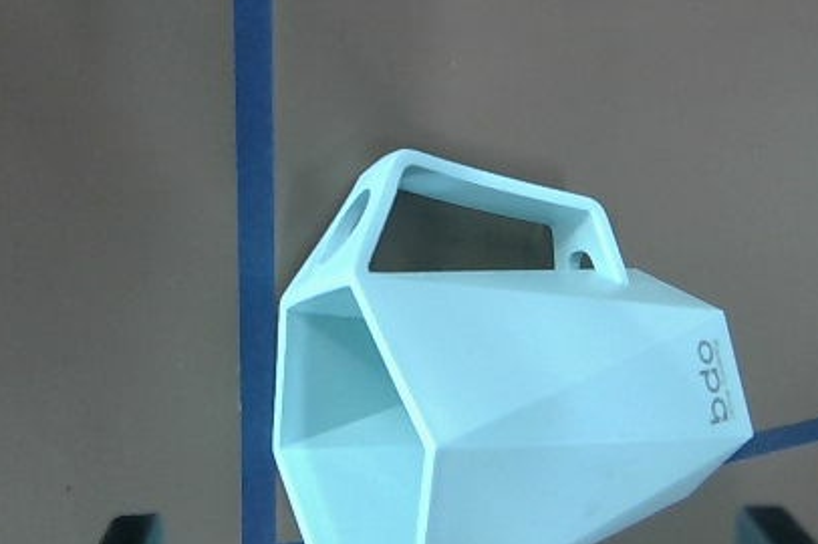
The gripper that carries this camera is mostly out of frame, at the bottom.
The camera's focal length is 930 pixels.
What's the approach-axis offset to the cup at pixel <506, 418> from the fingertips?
3.9 cm

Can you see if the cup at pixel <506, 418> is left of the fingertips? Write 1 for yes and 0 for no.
0

